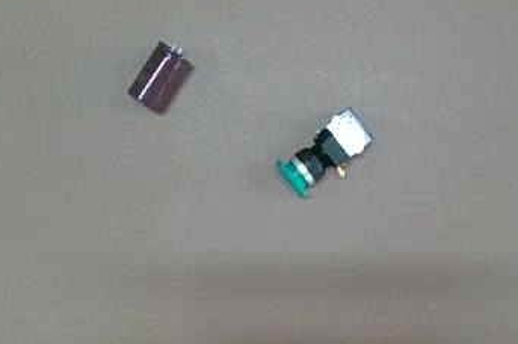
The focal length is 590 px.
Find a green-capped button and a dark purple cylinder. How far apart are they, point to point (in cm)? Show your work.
Green-capped button: pixel (322, 157), depth ≈ 49.0 cm
Dark purple cylinder: pixel (159, 77), depth ≈ 47.9 cm
Gap across the image ≈ 14.9 cm
Depth gap = 49.0 − 47.9 = 1.1 cm
Total distance = √(gap across the image² + depth gap²) = √(14.9² + 1.1²) = 14.9 cm
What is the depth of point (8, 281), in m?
0.531
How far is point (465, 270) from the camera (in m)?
0.522
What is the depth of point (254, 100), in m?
0.503
